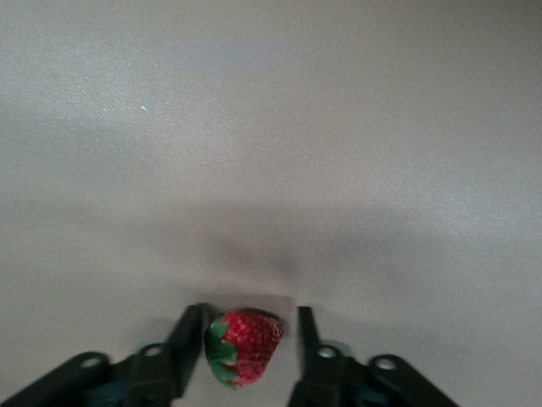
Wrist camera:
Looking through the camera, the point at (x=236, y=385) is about fourteen centimetres away.
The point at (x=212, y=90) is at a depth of fifteen centimetres.
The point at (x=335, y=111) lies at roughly sixteen centimetres from the camera.
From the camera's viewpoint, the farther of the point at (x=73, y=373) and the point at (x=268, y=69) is the point at (x=268, y=69).
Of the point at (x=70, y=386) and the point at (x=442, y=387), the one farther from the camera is the point at (x=442, y=387).
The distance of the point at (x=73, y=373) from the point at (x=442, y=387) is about eighteen centimetres.
